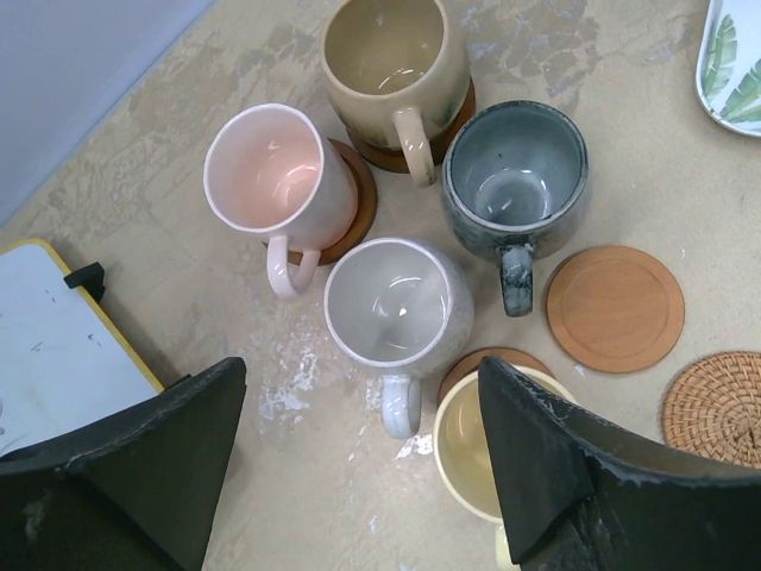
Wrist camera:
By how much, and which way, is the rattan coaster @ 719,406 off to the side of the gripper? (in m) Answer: Best guess: 0.226 meters to the right.
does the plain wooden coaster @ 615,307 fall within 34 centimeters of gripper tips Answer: yes
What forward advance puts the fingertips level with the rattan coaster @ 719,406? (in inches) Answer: That'd be 2.4 inches.
